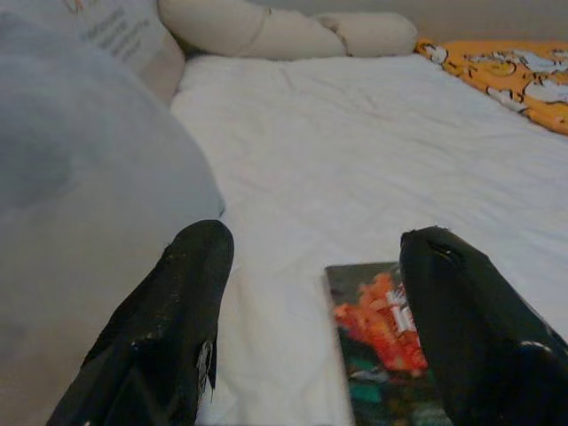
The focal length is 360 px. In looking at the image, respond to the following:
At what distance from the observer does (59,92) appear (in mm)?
216

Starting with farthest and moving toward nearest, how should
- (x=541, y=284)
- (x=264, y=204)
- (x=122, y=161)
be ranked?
1. (x=264, y=204)
2. (x=541, y=284)
3. (x=122, y=161)

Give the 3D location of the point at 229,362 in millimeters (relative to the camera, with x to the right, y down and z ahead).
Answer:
(-48, 122, 302)

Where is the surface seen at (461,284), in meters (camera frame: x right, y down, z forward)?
(0.034, 0.014, 0.071)

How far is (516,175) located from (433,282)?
0.60 metres

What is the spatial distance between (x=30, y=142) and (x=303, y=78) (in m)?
0.81

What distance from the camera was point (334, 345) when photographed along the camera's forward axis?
31.8 centimetres

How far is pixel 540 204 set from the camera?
51.5 centimetres

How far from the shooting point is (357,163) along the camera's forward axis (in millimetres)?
588

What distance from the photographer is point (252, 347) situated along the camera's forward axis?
1.034ft

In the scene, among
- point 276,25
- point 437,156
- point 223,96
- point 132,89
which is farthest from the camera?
point 276,25

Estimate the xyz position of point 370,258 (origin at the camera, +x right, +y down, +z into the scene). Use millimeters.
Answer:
(94, 49, 413)

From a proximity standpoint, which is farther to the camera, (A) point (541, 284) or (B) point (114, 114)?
(A) point (541, 284)

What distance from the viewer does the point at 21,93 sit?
194 millimetres

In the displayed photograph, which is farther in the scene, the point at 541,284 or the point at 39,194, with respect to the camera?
the point at 541,284

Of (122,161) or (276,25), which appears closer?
(122,161)

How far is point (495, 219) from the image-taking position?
18.98 inches

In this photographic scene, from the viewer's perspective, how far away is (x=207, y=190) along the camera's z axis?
361 millimetres

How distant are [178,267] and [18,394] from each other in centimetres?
10.0

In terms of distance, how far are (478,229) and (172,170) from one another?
38.2 centimetres

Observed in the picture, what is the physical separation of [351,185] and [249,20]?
2.289 feet

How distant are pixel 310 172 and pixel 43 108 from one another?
401 millimetres

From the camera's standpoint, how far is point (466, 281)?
0.07 metres
